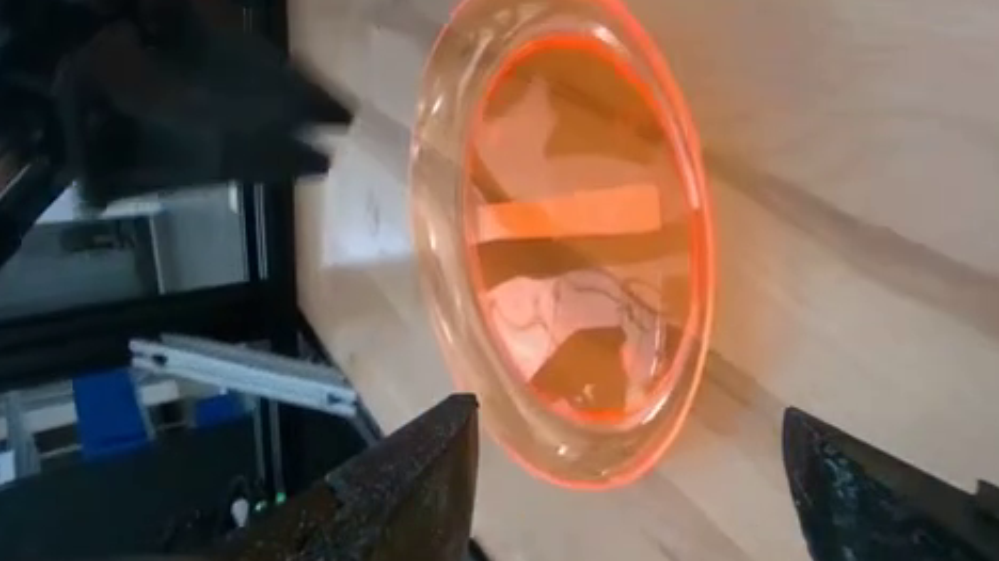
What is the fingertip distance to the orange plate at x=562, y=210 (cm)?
roughly 11.7 centimeters
